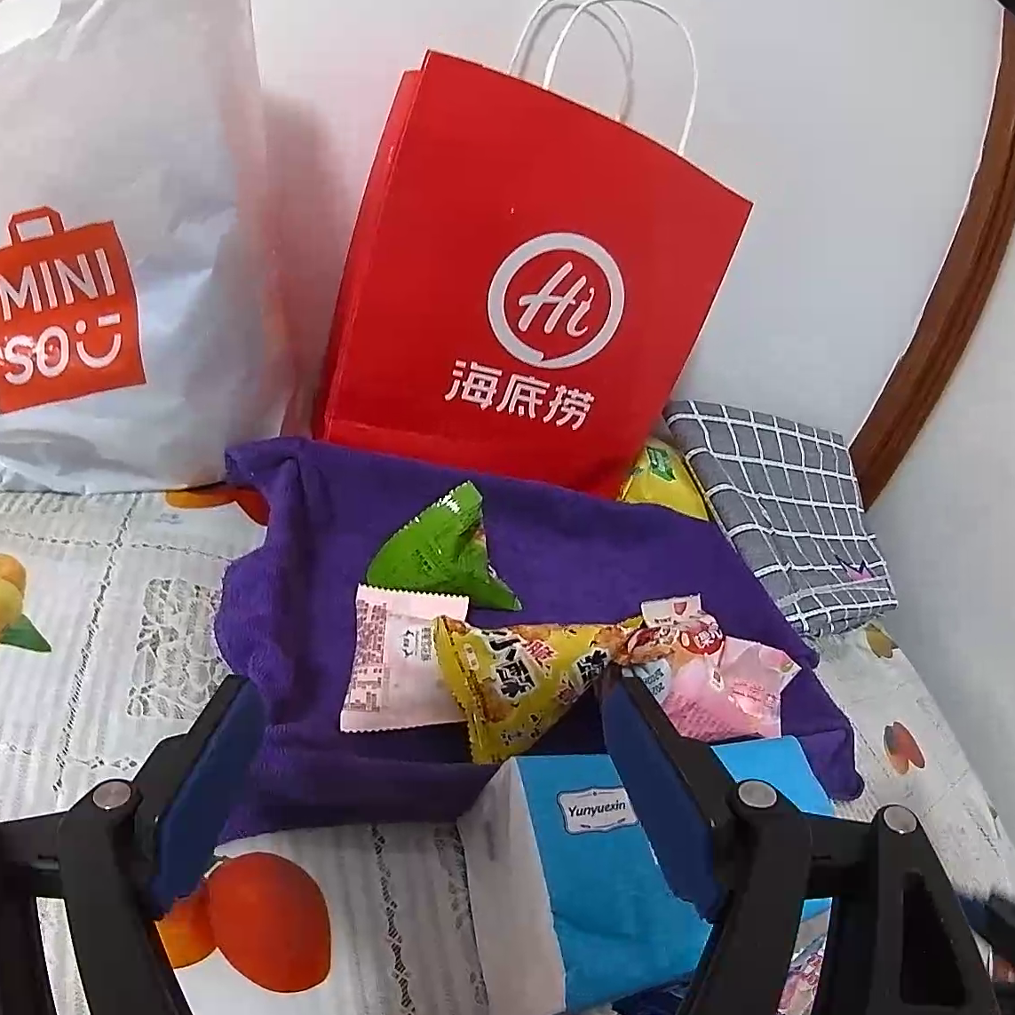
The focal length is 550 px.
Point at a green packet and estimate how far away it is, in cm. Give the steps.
Pixel: (440, 551)
Edge pixels: (443, 592), (463, 482)
Size in pixels = sqrt((463 - 443)^2 + (592 - 482)^2) = 112 px
Real size ≈ 5.5 cm
Distance = focal length * real size / size in pixels = 550 * 5.5 / 112 = 27.0 cm
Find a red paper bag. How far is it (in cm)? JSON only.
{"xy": [534, 270], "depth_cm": 27.4}
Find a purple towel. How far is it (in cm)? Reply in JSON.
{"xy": [578, 559], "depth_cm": 35.9}
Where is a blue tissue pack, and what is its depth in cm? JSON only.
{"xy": [578, 923], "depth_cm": 12.2}
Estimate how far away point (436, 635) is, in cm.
22.2
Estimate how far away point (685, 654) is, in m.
0.233
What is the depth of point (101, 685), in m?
0.192
